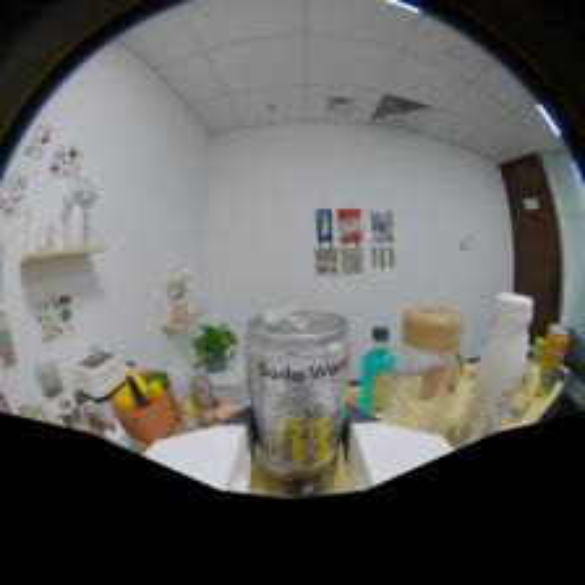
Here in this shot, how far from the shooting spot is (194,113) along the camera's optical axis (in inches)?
50.37

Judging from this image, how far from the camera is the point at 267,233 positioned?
1876 mm

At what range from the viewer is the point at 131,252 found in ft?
2.972

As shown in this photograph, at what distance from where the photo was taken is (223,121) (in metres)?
1.518

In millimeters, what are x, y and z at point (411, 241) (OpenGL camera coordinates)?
(1068, 474, -1824)

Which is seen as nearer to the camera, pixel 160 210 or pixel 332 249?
pixel 160 210

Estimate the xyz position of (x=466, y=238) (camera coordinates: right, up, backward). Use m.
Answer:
(1.785, 0.569, -1.787)

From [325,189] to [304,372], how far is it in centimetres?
196.0

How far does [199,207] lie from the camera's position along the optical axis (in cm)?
168.0

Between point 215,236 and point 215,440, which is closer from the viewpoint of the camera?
point 215,440

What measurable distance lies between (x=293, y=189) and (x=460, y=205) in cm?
173.3

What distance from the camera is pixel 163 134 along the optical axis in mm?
976

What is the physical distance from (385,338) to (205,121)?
7.124 feet

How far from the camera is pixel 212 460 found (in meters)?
0.061

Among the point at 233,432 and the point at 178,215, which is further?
the point at 178,215

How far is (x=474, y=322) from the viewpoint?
190.9 cm

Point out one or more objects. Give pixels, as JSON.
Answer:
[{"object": "soda water can", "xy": [299, 398]}]

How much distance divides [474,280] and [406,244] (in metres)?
0.960
